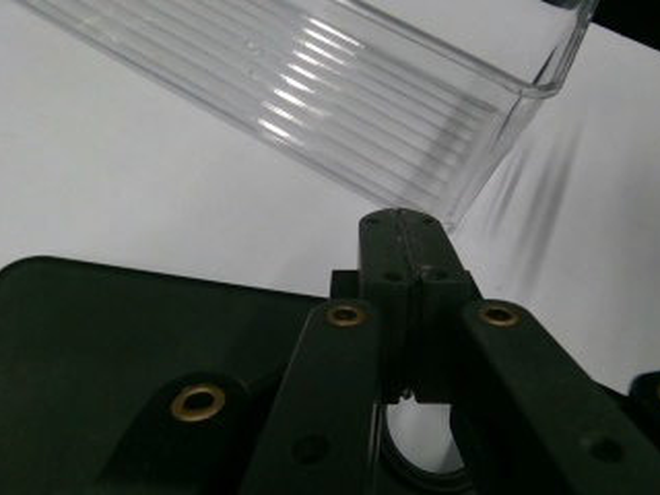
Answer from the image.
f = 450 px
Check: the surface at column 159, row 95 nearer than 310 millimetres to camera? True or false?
true

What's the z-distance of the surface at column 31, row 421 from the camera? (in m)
0.118 metres

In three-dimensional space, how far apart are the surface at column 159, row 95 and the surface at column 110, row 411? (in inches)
5.3 inches

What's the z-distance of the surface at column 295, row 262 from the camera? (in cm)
16.5 centimetres

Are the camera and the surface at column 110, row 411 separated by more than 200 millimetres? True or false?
false

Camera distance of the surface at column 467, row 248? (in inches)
7.0 inches

